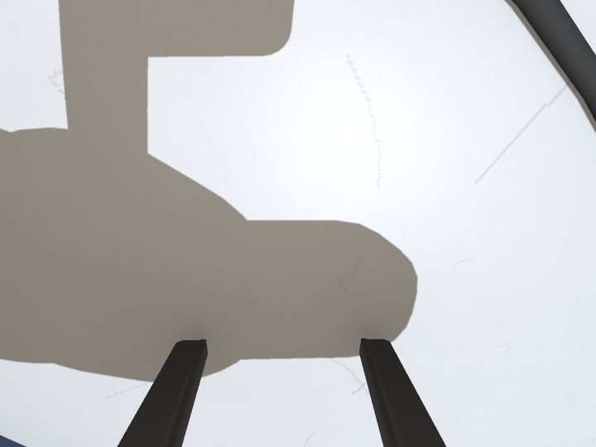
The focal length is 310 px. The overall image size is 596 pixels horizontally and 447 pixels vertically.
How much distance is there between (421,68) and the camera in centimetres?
6.9

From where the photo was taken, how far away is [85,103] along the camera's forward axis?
0.228ft

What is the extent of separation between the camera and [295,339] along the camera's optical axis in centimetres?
10.2

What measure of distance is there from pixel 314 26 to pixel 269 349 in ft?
0.302

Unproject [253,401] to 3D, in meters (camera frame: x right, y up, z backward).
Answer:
(-0.016, -0.065, -0.114)

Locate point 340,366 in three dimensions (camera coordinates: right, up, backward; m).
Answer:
(0.015, -0.049, -0.109)

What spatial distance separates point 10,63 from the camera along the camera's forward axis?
0.215ft

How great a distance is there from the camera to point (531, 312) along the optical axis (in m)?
0.102

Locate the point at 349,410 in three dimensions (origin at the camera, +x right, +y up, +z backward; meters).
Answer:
(0.020, -0.071, -0.119)

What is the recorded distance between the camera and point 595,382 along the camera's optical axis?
11.8 cm

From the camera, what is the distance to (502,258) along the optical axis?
9.2cm

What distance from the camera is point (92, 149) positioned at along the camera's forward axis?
0.242 feet

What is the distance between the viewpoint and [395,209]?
0.084 m
